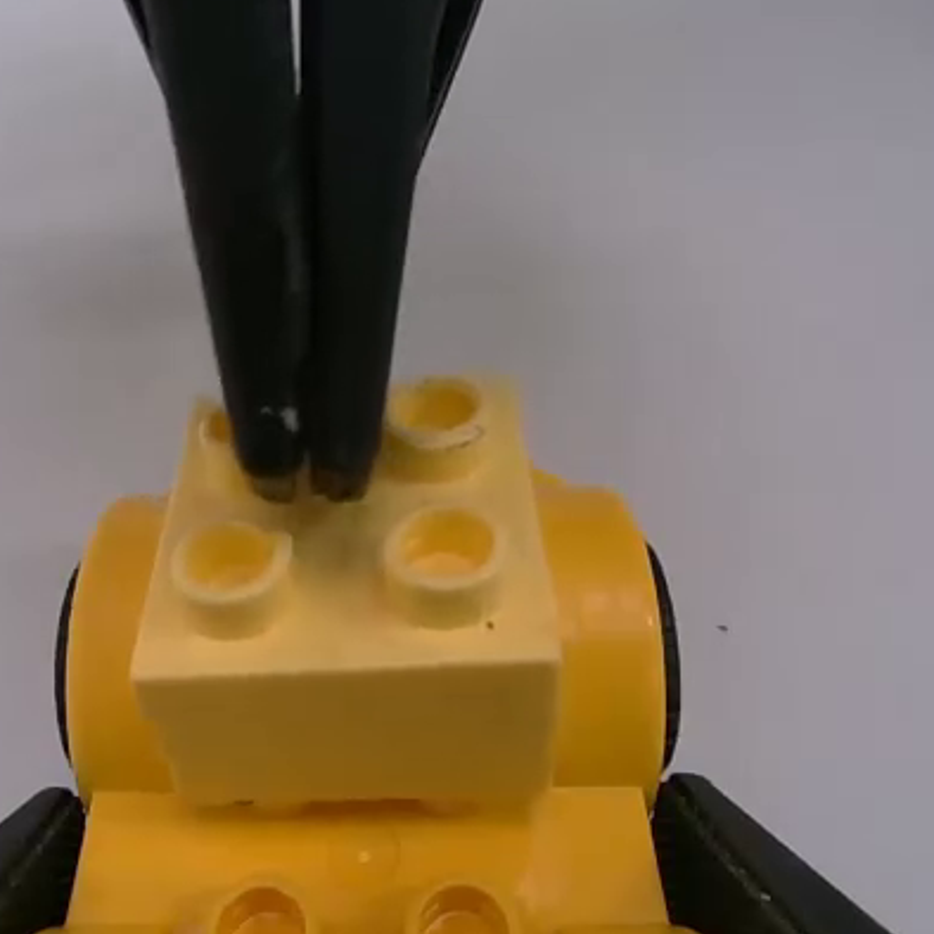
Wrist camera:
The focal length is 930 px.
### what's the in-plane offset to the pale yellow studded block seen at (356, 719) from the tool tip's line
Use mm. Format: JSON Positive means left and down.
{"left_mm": 1, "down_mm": -25}

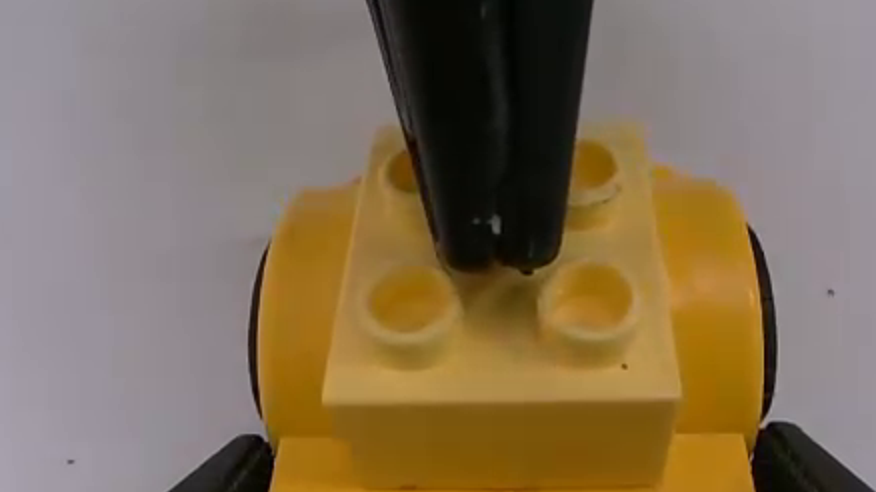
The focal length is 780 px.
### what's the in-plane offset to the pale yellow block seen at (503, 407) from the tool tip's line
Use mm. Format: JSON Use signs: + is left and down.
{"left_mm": 1, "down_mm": -23}

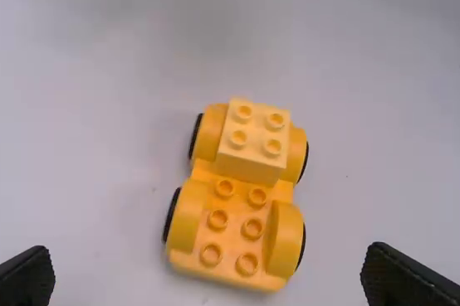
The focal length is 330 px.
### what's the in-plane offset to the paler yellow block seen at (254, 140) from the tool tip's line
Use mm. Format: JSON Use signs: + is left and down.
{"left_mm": -22, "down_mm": -8}

